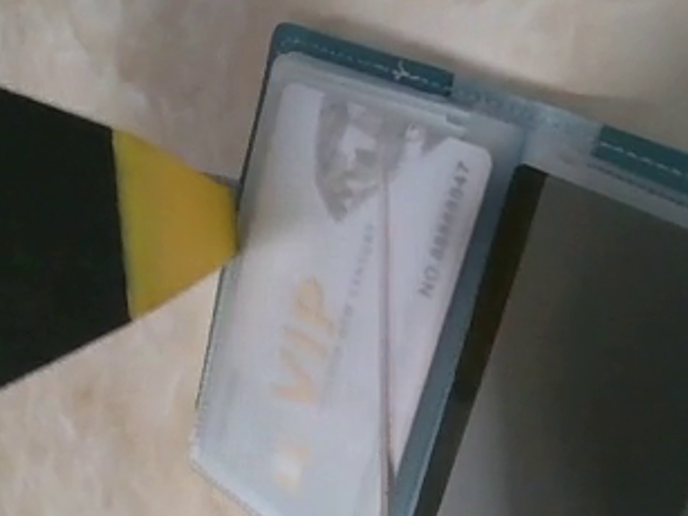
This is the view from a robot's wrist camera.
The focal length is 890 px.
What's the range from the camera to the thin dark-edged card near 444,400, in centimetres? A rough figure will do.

About 16 cm from the camera.

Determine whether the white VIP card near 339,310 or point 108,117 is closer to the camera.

Should be the white VIP card near 339,310.

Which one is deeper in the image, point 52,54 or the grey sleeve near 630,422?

Point 52,54 is the more distant one.

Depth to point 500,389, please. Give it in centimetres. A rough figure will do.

Maybe 15 cm.

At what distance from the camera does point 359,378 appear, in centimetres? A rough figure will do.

Looks like 17 cm.

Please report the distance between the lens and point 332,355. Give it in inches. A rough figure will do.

Point 332,355 sits about 7 in away.

